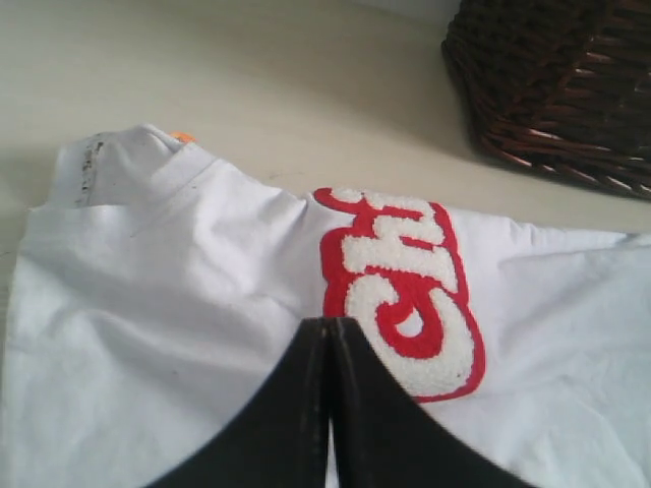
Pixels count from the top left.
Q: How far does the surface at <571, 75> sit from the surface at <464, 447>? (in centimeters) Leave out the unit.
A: 36.8
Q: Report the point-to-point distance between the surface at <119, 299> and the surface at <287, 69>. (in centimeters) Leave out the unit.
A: 29.6
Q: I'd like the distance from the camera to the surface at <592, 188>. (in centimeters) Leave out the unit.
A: 45.1
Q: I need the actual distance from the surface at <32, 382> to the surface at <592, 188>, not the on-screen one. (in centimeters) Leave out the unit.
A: 44.5
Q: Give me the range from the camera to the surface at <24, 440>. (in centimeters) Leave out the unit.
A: 20.4
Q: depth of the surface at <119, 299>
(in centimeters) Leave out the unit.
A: 24.6
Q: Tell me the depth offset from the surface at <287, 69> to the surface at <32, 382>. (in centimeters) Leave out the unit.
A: -25.2
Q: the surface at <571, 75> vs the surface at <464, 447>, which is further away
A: surface at <571, 75>
